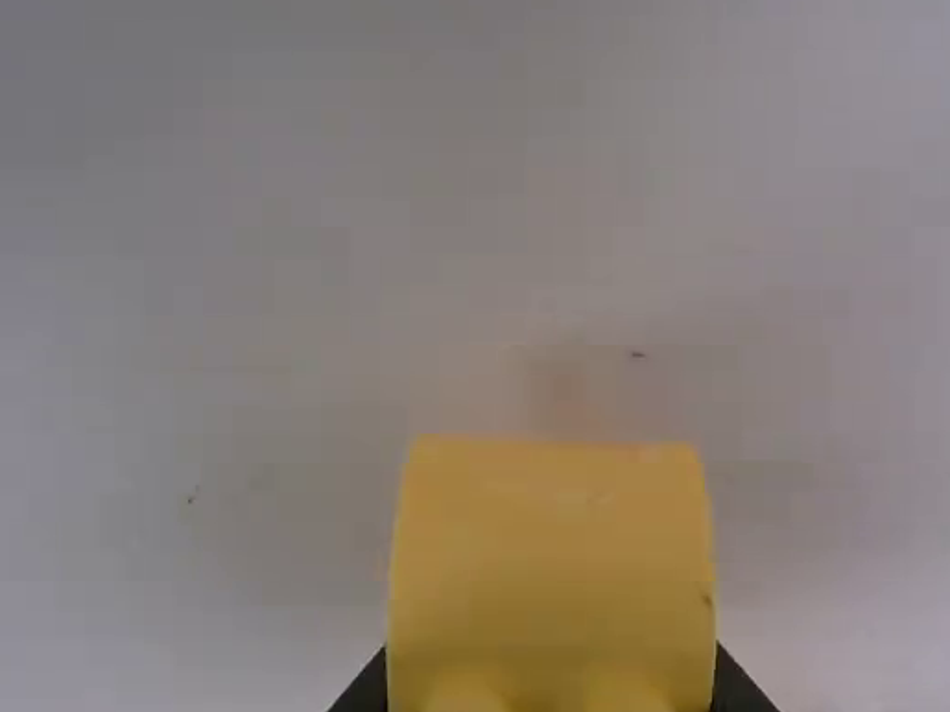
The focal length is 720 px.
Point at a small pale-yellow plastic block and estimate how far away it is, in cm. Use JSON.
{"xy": [554, 617], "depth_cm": 7.1}
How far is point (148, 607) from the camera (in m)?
0.107
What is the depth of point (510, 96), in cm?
8.0
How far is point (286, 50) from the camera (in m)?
0.076
